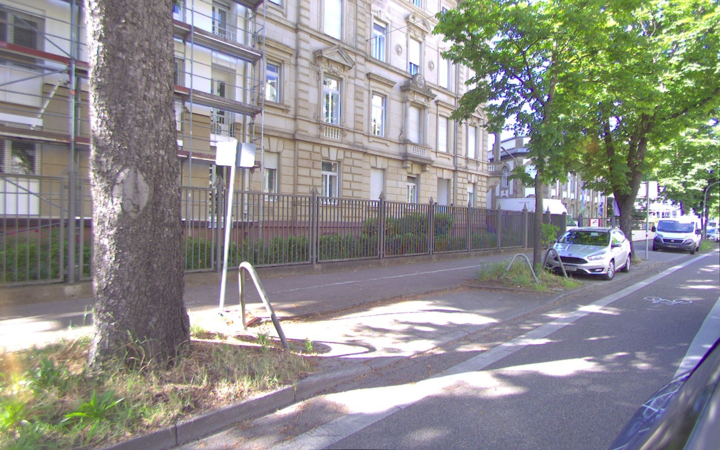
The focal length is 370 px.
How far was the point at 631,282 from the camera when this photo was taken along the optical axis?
10.1 meters

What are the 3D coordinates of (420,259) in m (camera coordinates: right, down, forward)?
(2.19, 1.24, 12.53)

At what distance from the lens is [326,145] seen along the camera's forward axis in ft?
56.2

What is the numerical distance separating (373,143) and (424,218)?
251 inches

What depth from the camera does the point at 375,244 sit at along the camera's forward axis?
11406 millimetres

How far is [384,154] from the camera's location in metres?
19.7

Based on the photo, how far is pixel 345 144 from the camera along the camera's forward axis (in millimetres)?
17730

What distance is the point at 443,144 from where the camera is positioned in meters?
23.8

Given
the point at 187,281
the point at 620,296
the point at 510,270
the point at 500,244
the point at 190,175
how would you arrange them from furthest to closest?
the point at 500,244, the point at 190,175, the point at 510,270, the point at 620,296, the point at 187,281

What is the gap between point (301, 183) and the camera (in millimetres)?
16272

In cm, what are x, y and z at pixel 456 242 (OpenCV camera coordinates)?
(399, 81, 1473)

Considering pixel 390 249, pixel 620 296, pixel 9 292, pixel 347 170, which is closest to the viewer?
pixel 9 292

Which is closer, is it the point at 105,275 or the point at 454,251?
the point at 105,275

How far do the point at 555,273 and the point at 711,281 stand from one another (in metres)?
4.22

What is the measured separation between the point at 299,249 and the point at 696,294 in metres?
9.30

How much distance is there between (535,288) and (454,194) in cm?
1654

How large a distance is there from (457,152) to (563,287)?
55.5ft

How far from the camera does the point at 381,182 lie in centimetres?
2014

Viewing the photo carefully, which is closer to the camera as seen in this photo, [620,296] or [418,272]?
[620,296]

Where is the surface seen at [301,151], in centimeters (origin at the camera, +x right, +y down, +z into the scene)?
(-232, -291, 1621)

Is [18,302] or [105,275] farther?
[18,302]

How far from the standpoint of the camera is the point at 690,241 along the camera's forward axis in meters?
22.4

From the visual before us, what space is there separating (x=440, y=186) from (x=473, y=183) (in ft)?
9.17
